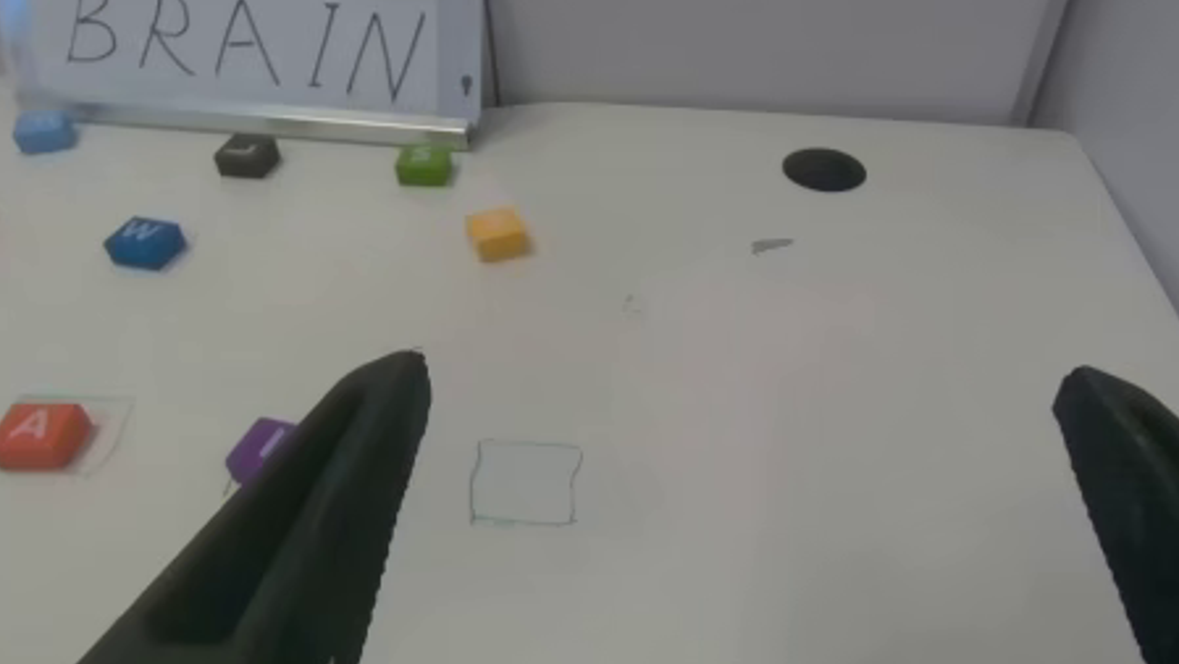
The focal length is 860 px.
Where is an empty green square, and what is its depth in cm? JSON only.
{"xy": [529, 484], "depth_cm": 39.8}
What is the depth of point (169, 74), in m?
0.60
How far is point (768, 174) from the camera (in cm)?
59.5
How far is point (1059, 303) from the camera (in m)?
0.51
